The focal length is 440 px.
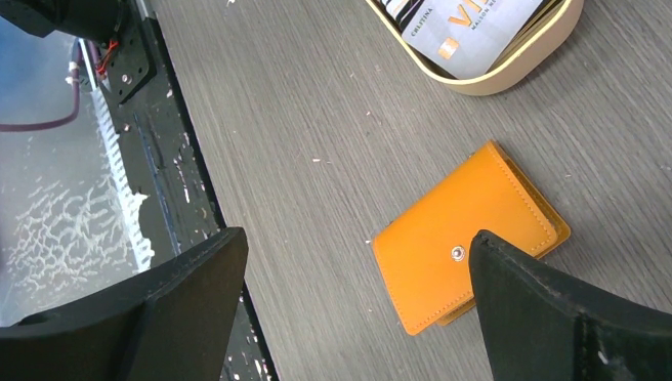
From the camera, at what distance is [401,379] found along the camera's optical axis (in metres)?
0.30

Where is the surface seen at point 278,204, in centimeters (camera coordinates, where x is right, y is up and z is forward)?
(-4.8, -1.2, 37.6)

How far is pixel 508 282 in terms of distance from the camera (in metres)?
0.11

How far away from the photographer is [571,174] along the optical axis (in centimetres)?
24.9

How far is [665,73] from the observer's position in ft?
0.73

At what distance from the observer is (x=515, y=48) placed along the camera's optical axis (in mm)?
252

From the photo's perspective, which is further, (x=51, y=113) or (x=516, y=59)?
(x=51, y=113)

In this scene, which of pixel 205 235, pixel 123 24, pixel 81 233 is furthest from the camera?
pixel 81 233

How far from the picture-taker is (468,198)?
0.839 ft

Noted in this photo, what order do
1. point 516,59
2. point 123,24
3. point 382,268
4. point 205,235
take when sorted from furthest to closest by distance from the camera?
point 123,24 > point 205,235 > point 382,268 > point 516,59

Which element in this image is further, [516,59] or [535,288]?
[516,59]

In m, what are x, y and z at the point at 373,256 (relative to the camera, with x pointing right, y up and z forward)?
(0.028, -0.048, 0.322)

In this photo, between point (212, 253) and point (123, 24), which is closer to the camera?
point (212, 253)

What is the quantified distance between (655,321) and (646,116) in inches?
8.15

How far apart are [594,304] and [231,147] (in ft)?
1.21

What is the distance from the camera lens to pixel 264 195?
386 mm

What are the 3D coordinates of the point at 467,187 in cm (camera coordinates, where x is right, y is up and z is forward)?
(7.8, 0.2, 25.8)

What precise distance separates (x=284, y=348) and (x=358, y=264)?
0.331 feet

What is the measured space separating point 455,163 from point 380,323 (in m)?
0.12

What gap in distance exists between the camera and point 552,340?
0.08m

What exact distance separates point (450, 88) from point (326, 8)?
0.14 metres

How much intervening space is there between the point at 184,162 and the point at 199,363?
364 mm

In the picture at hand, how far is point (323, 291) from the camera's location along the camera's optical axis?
346 mm
